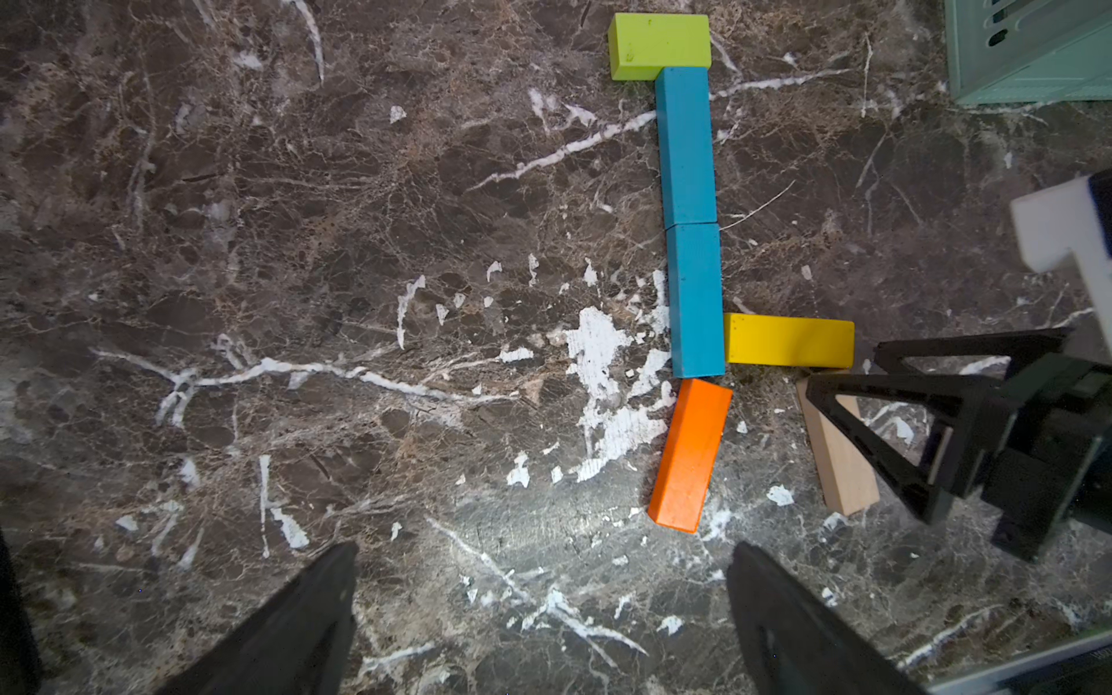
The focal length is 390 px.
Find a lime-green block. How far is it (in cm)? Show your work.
Location: (654, 41)
Opposite edges: (609, 46), (710, 46)
Size in the image = 710 - 609 = 101 px
True size ≈ 6.3 cm
Depth = focal length * true size / size in the image = 390 * 6.3 / 101 = 24.3 cm
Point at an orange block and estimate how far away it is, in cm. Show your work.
Location: (704, 399)
Opposite edges: (670, 527), (708, 383)
Size in the image = sqrt((708 - 670)^2 + (527 - 383)^2) = 149 px
True size ≈ 9.0 cm
Depth = focal length * true size / size in the image = 390 * 9.0 / 149 = 23.6 cm
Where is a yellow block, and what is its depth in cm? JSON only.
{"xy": [782, 341], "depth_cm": 25.2}
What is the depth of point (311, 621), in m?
0.076
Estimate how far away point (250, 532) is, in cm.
22.4
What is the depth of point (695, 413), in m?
0.248
